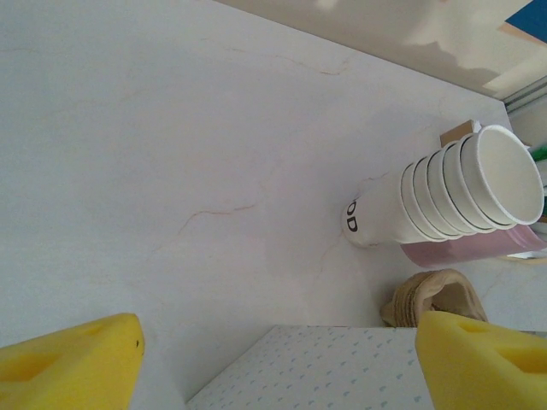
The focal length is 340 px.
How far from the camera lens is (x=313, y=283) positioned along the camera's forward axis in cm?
37.9

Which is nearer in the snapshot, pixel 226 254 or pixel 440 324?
pixel 440 324

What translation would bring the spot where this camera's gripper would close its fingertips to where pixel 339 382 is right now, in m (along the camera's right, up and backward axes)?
(0.035, -0.063, -0.090)

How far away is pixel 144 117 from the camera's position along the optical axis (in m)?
0.345

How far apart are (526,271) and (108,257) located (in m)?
0.662

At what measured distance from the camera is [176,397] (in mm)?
284

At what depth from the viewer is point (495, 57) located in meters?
0.634

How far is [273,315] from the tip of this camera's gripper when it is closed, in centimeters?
26.5

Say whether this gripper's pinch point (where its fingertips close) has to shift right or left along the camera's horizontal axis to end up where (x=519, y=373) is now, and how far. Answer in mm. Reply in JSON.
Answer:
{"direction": "right", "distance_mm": 42}

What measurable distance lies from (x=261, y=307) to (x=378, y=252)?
182 millimetres

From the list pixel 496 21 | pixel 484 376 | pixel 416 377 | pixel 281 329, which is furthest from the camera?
pixel 496 21

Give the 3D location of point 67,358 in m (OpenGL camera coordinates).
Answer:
(-0.042, -0.031, -0.067)

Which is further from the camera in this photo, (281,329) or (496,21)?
(496,21)

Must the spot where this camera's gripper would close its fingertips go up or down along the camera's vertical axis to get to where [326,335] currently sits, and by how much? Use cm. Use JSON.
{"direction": "down", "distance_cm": 6.1}

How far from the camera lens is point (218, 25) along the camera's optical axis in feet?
1.402

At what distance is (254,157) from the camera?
39.3 centimetres

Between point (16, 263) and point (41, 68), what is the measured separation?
0.182m

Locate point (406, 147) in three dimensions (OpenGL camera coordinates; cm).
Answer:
(21.0, 9.1, -53.2)

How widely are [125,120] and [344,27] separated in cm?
37.7

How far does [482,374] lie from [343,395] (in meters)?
0.124

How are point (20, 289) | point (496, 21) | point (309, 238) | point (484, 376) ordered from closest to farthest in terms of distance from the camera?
point (484, 376) → point (20, 289) → point (309, 238) → point (496, 21)

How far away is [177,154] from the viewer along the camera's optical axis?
0.350 meters

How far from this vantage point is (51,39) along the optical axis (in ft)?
1.064

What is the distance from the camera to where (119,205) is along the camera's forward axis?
0.309 meters

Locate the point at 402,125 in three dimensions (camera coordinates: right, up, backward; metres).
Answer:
(0.210, 0.130, -0.545)

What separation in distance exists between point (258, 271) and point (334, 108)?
264mm

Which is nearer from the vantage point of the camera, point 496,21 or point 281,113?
point 281,113
